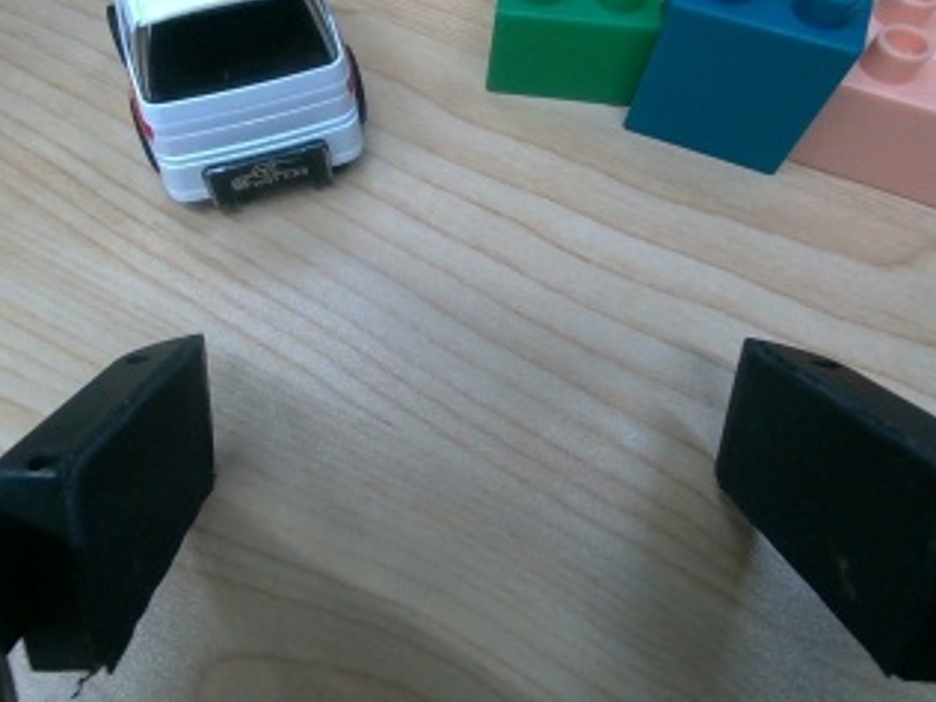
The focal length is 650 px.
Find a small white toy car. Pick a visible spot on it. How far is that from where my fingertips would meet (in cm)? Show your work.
Where the fingertips would meet: pixel (452, 383), depth: about 11.2 cm
Small white toy car: pixel (238, 57), depth: about 10.6 cm
Ahead = object depth - fingertip depth = 10.6 - 11.2 = -0.6 cm
Right of the fingertips: about -3.6 cm
Down from the fingertips: about -5.4 cm
Total distance = sqrt(ahead^2 + right^2 + down^2) = sqrt((-0.6)^2 + (-3.6)^2 + (-5.4)^2) = 6.5 cm
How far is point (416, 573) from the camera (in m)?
0.09
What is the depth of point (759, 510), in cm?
8.2
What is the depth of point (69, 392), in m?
0.11
